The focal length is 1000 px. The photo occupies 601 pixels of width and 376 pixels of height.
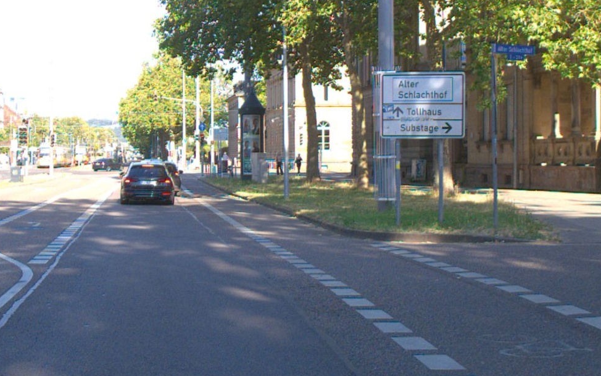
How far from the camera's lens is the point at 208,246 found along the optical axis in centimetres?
1667

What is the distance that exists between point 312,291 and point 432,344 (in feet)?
9.65

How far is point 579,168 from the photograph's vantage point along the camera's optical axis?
3365cm

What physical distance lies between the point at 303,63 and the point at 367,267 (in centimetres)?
3795

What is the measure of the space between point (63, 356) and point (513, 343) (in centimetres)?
344

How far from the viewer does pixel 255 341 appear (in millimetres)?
7847

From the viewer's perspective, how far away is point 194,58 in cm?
5039

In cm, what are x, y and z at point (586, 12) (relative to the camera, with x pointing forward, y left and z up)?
(2819, -783, 464)

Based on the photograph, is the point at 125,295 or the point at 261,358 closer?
the point at 261,358

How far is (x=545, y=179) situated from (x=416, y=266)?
78.8 ft

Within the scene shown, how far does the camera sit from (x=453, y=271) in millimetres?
12800

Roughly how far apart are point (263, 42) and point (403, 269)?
34.8 meters

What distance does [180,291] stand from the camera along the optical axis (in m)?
10.5

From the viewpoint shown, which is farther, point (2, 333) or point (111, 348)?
point (2, 333)

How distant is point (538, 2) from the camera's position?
27.2 metres

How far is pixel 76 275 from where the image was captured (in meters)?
12.0

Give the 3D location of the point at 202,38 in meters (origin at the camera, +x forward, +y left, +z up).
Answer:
(46.73, 4.66, 6.74)

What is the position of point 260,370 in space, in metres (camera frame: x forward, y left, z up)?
(6.76, 0.27, -1.16)

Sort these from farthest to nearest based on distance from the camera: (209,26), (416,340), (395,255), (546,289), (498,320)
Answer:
(209,26), (395,255), (546,289), (498,320), (416,340)

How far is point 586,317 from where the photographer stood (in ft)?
30.2

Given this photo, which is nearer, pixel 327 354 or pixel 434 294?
pixel 327 354

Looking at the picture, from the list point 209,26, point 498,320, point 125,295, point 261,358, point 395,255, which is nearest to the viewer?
point 261,358

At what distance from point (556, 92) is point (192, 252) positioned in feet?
76.1
